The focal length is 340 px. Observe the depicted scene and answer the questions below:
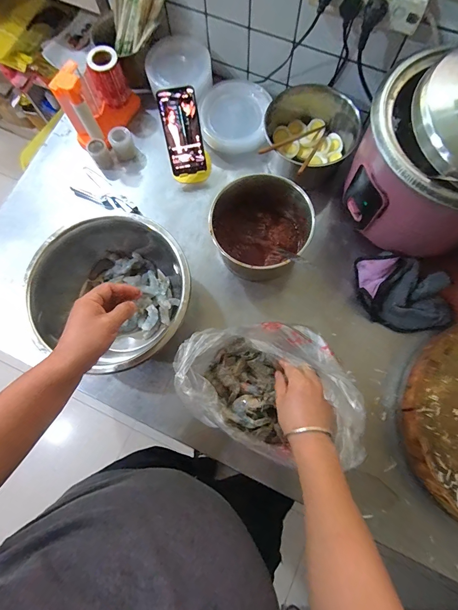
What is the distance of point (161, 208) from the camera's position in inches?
29.83

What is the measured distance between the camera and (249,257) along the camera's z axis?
2.285ft

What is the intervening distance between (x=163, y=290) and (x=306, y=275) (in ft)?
0.976

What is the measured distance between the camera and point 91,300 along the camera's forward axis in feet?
1.498

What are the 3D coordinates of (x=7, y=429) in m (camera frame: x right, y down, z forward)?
(-0.249, 0.140, 0.377)

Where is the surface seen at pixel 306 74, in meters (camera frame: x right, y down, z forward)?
(0.166, -0.492, 0.714)

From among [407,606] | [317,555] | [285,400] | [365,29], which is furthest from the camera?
[407,606]

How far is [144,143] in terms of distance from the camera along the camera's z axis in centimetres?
79.7

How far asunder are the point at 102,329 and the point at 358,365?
1.547 ft

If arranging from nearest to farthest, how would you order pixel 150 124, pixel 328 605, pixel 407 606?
pixel 328 605, pixel 150 124, pixel 407 606

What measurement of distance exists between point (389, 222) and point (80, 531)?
0.661 meters

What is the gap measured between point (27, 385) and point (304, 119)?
748 millimetres

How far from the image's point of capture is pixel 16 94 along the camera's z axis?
4.760ft

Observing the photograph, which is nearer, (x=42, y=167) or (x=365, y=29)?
(x=365, y=29)

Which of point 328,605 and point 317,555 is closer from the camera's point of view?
point 328,605

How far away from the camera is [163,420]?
623 millimetres

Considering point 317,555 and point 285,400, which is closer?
point 317,555

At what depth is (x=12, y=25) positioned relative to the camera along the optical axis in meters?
1.139

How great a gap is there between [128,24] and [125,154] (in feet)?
0.904

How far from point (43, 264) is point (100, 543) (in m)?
0.470

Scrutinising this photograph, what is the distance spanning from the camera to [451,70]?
489 mm

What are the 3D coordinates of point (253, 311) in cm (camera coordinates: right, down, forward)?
(5.1, 1.4, 69.1)

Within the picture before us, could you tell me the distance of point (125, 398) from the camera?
63.9 centimetres
